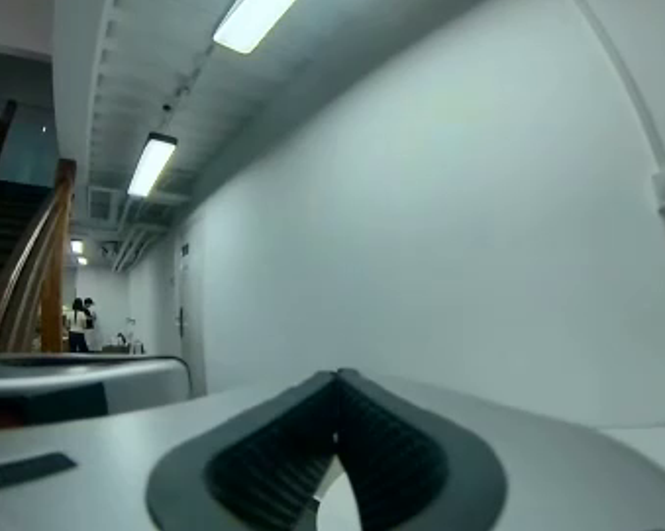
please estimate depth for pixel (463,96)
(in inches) ~33 inches.
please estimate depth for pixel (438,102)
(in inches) ~36 inches.
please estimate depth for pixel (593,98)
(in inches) ~22 inches.
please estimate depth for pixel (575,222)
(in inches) ~25 inches.
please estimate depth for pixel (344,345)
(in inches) ~50 inches.
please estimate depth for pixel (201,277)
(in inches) ~103 inches.
